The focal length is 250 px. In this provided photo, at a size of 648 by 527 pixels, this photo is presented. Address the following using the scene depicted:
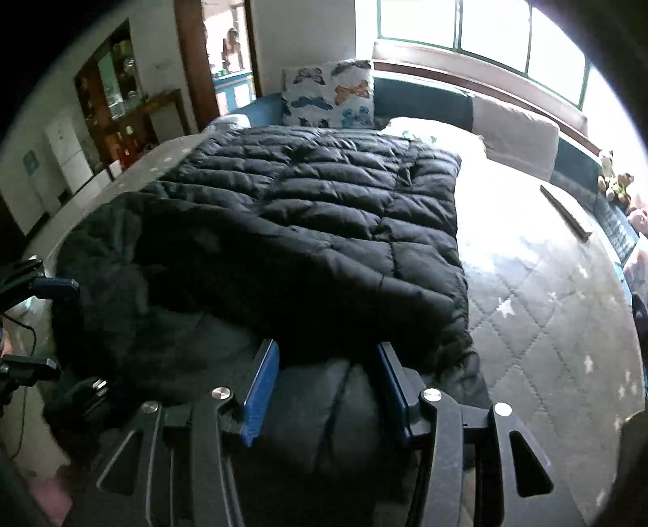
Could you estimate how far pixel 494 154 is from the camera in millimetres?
1054

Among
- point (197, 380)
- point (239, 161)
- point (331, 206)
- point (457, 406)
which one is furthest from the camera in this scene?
point (239, 161)

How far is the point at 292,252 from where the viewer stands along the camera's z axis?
14.8 centimetres

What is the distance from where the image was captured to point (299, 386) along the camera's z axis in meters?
0.111

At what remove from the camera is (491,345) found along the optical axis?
0.565 ft

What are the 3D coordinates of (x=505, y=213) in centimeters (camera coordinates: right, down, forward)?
(27.0, -10.1, 29.7)

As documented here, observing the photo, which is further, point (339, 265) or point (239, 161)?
point (239, 161)

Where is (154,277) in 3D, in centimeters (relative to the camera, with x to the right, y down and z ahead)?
(-13.4, -0.2, 15.6)

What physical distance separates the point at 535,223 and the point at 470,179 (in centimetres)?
13.6

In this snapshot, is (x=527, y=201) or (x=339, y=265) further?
(x=527, y=201)

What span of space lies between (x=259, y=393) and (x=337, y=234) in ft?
0.521

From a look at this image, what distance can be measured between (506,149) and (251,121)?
4.769ft

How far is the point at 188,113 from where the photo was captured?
5.639 ft

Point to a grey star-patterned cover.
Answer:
(547,324)

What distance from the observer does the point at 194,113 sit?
68.88 inches

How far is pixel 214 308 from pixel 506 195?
0.459m

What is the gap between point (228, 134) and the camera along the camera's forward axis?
36.3 centimetres

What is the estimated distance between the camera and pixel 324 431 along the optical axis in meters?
0.090
